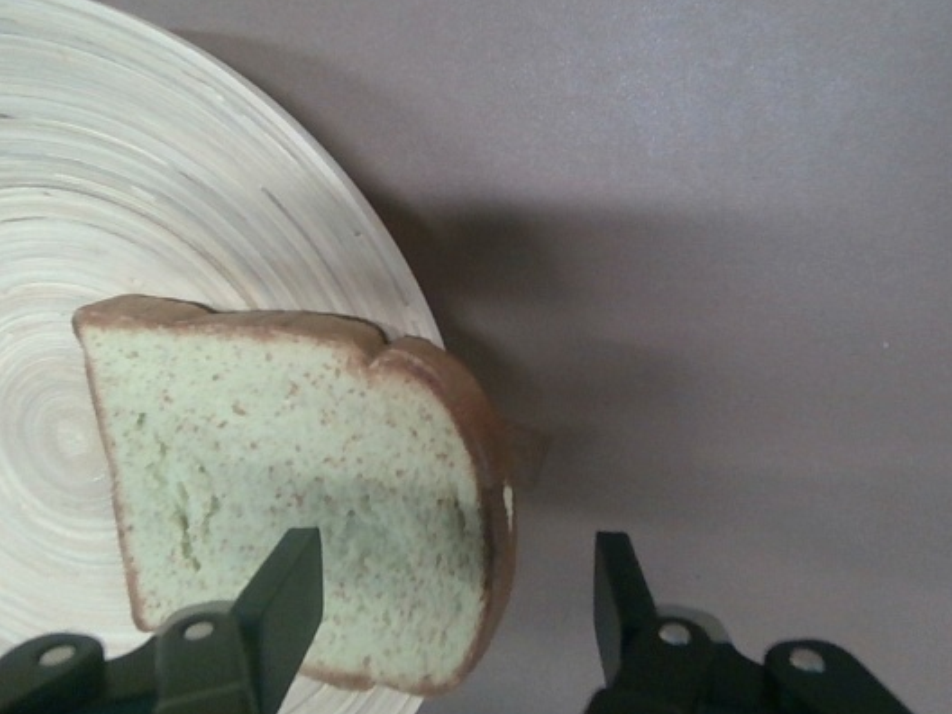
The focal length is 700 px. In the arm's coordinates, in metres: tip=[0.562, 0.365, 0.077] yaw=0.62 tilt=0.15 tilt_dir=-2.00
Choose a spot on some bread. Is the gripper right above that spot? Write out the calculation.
Bread: at (255, 424)
Where the gripper would land: (476, 527)
Error right in the image ≈ -0.066 m
Error up in the image ≈ 0.020 m
Image right, in the arm's axes = (cos(yaw), sin(yaw)) = (cos(0.62), sin(0.62)) = (0.814, 0.581)
Image up, in the arm's axes = (-sin(yaw), cos(yaw)) = (-0.581, 0.814)
Move = error right × image right + error up × image up = -0.066 × (0.814, 0.581) + 0.020 × (-0.581, 0.814) = (-0.065, -0.022) m
Target = tip + move = (0.562, 0.365) + (-0.065, -0.022) = (0.497, 0.343) m
Length of the move = √((-0.065)² + (-0.022)²) = 0.069 m
Lined up (within 0.02 m)? 0.069 ≥ 0.02, so no
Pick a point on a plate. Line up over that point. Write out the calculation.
Plate: at (105, 163)
Where the gripper would land: (476, 527)
Error right in the image ≈ -0.119 m
Error up in the image ≈ 0.096 m
Image right, in the arm's axes = (cos(yaw), sin(yaw)) = (cos(0.62), sin(0.62)) = (0.814, 0.581)
Image up, in the arm's axes = (-sin(yaw), cos(yaw)) = (-0.581, 0.814)
Move = error right × image right + error up × image up = -0.119 × (0.814, 0.581) + 0.096 × (-0.581, 0.814) = (-0.153, 0.009) m
Target = tip + move = (0.562, 0.365) + (-0.153, 0.009) = (0.409, 0.374) m
Length of the move = √((-0.153)² + 0.009²) = 0.153 m
Lined up before the move (within 0.02 m)? 0.153 ≥ 0.02, so no
